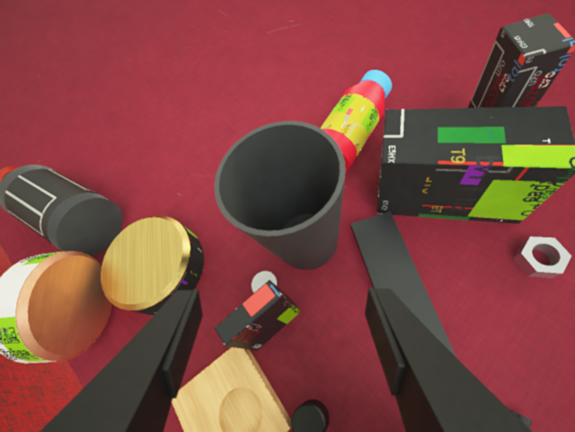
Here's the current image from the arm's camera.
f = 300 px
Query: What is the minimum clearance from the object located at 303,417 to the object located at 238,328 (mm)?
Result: 50 millimeters
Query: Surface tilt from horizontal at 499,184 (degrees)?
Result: 90°
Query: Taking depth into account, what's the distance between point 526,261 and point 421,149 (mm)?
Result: 113 millimeters
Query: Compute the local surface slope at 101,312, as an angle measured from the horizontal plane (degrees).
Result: 90°
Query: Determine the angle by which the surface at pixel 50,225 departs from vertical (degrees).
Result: 62°
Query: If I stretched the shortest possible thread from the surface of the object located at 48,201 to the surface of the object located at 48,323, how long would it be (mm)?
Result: 6 millimeters
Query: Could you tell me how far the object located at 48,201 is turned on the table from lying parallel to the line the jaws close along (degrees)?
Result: 30°
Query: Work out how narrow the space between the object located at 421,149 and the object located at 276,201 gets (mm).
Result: 30 millimeters
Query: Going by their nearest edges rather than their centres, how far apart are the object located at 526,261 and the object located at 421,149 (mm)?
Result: 16 millimeters
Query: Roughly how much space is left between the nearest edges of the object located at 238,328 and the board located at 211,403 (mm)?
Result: 5 millimeters
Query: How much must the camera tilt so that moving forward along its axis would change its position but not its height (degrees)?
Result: 61°
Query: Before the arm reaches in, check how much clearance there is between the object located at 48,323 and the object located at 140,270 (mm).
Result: 4 millimeters
